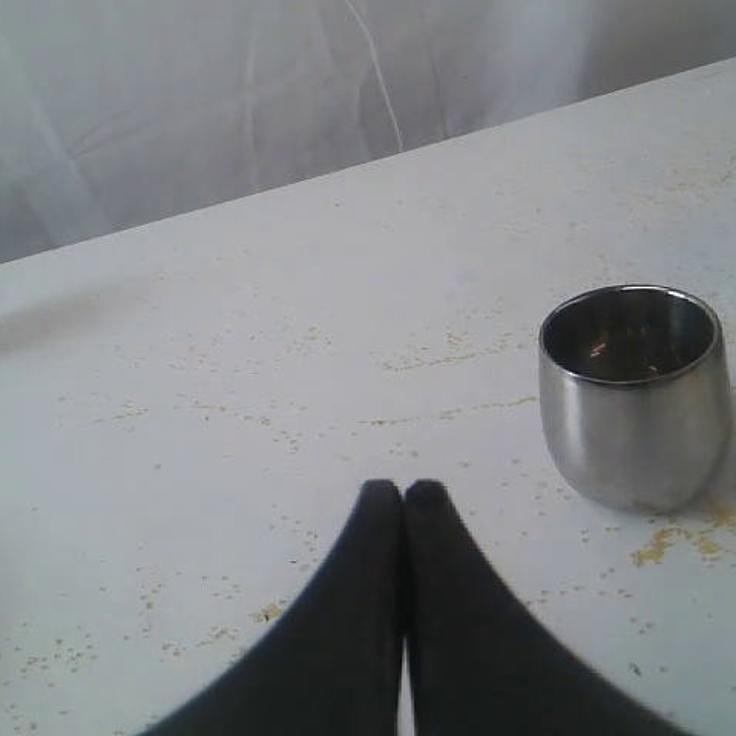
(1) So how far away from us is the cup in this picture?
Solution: 27.2 cm
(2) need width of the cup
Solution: 7.1 cm
